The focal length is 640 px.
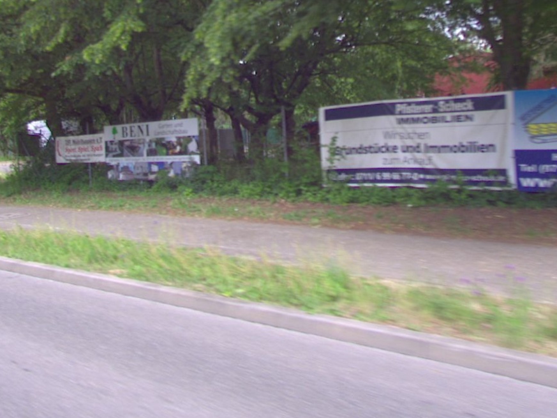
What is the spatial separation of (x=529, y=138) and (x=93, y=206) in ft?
33.2

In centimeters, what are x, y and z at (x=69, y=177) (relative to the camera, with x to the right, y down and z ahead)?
(-651, -95, 1957)

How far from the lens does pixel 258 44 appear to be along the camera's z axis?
9.24m

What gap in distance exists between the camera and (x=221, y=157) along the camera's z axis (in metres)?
15.1

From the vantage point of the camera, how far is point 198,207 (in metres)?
14.2

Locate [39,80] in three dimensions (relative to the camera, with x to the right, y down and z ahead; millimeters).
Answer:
(-6044, -3142, 15711)

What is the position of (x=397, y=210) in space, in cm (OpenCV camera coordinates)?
(209, 1, 1134)

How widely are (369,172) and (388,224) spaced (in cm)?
236

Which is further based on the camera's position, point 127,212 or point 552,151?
point 127,212

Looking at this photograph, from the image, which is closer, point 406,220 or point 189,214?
point 406,220

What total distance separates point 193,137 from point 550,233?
29.9 feet

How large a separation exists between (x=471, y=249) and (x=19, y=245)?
22.3ft

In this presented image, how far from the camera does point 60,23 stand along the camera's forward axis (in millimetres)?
13703

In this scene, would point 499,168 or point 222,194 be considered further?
point 222,194

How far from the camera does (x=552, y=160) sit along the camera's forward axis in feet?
33.1

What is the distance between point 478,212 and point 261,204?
15.6 ft

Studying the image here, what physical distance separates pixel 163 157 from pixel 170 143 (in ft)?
1.50

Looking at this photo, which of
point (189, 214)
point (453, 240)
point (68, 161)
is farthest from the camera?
point (68, 161)

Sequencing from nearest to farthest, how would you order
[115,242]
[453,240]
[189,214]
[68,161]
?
[453,240], [115,242], [189,214], [68,161]

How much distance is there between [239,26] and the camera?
29.0 feet

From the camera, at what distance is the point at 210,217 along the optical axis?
40.5ft

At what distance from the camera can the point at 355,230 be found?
9947 millimetres

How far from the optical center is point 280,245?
357 inches
